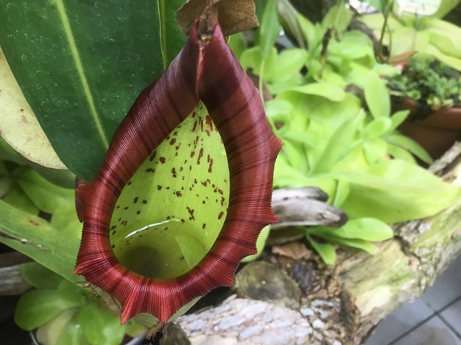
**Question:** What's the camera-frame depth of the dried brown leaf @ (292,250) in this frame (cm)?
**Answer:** 37.0 centimeters

